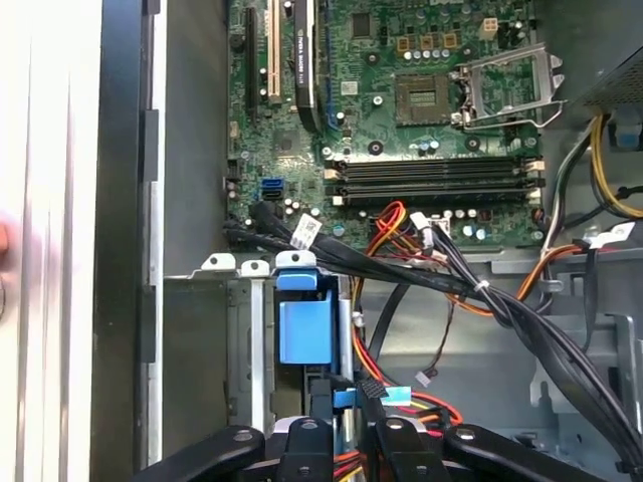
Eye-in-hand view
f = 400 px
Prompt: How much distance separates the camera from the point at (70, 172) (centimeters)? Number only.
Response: 35.8

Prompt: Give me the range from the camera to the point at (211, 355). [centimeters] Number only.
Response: 28.4

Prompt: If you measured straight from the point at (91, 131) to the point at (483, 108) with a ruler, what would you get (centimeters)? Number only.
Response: 33.6

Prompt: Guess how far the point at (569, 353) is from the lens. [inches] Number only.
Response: 8.3

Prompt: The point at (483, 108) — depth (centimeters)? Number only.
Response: 30.1

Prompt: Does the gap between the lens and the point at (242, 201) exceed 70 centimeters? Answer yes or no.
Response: no

